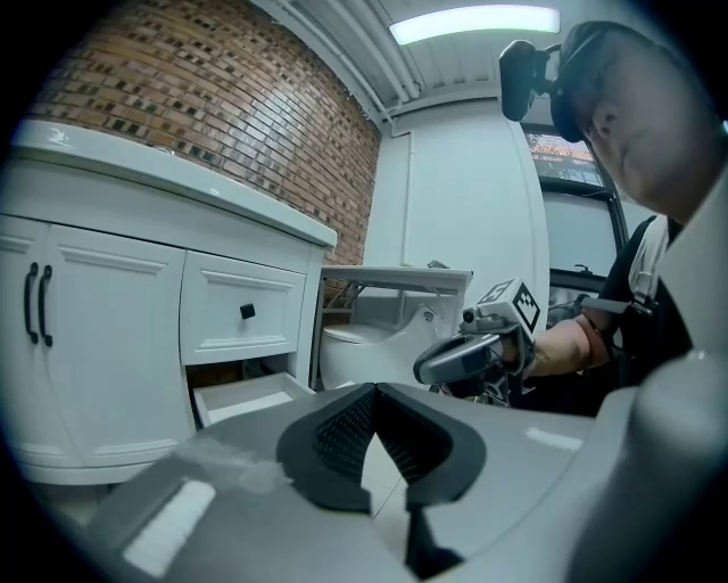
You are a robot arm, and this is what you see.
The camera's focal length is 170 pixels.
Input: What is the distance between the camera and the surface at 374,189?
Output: 1.47 metres
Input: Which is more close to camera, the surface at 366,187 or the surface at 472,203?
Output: the surface at 472,203
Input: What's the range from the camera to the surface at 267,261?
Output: 0.37 metres
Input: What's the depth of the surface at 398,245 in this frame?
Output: 1.28 metres
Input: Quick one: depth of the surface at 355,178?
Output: 1.28 metres
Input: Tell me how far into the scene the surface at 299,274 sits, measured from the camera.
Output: 0.45 metres
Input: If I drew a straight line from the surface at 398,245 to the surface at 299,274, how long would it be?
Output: 0.99 metres
